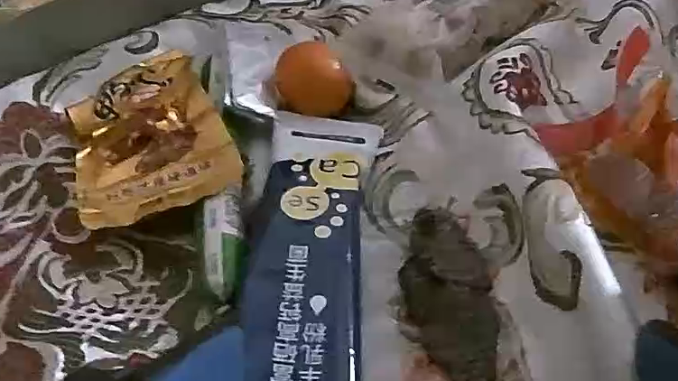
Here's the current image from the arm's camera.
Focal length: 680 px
estimated width of the small orange ball at (x=313, y=77)	35 millimetres.
camera range to the thin green pack at (x=223, y=240)	210 millimetres.
the small orange ball at (x=313, y=77) camera distance	268 millimetres.
front-most of the navy blue sachet pack at (x=305, y=312), the gold packet at (x=152, y=151)	The navy blue sachet pack.
